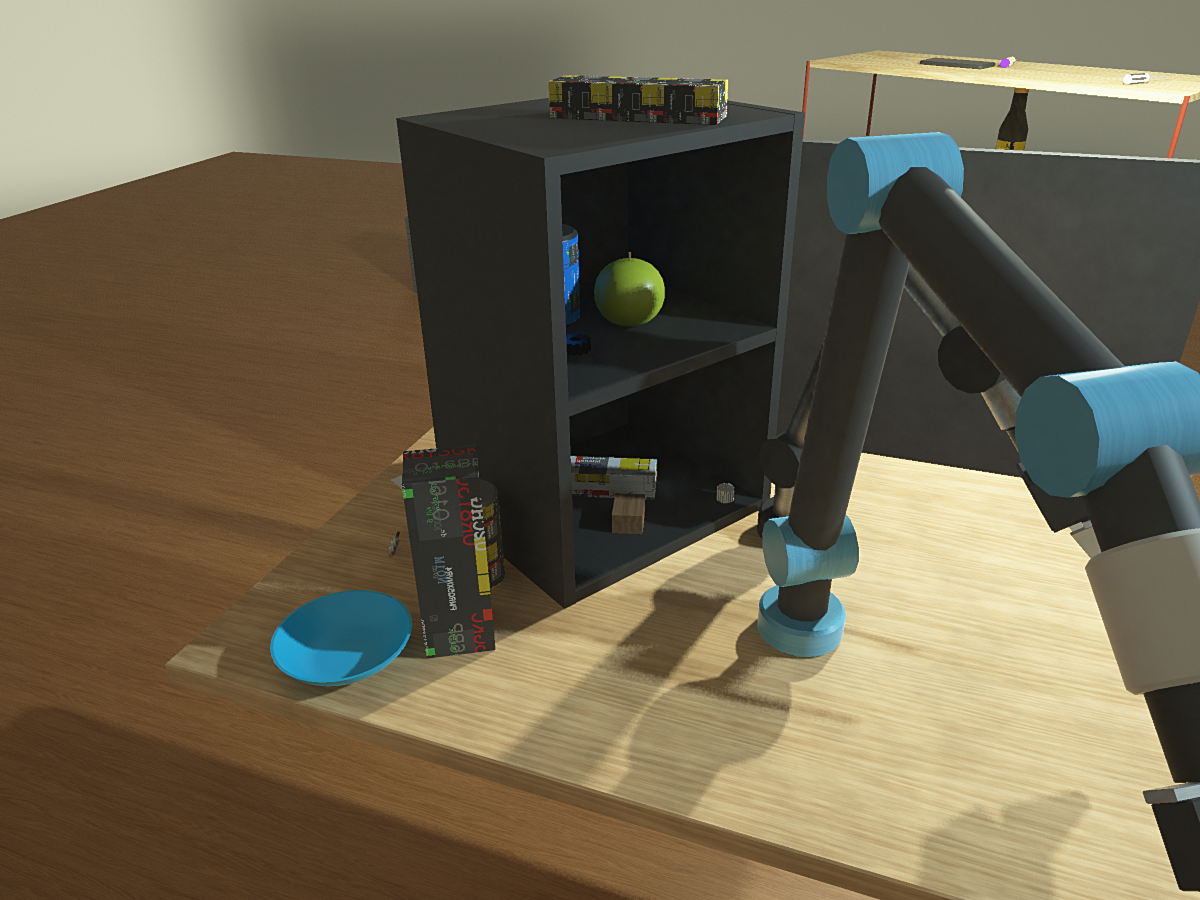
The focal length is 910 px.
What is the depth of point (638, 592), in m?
1.049
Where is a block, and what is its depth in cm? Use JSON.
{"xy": [628, 513], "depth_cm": 111.5}
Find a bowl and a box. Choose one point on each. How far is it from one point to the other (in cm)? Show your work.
Bowl: pixel (341, 637), depth ≈ 98.3 cm
Box: pixel (448, 549), depth ≈ 89.4 cm
Difference across the image ≈ 16.8 cm
Depth difference = 98.3 - 89.4 = 8.9 cm
Distance = √(difference across the image² + depth difference²) = √(16.8² + 8.9²) = 19.0 cm
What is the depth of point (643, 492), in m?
1.186
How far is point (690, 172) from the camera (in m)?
1.101
